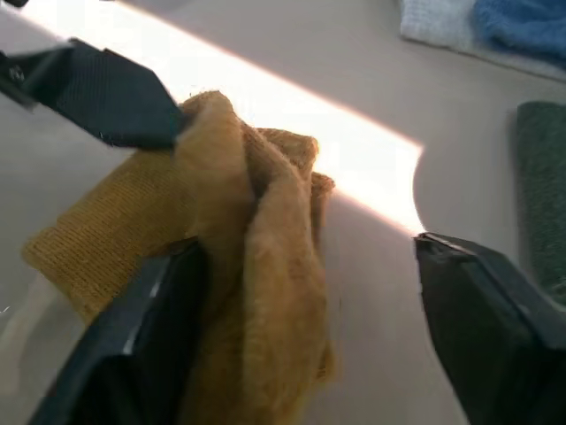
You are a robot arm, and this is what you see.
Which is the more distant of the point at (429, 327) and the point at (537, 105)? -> the point at (537, 105)
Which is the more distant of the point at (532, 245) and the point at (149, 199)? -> the point at (532, 245)
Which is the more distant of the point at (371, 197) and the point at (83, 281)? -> the point at (371, 197)
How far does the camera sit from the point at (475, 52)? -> roughly 18.1 centimetres
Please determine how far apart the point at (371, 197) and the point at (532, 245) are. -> roughly 6.3 centimetres
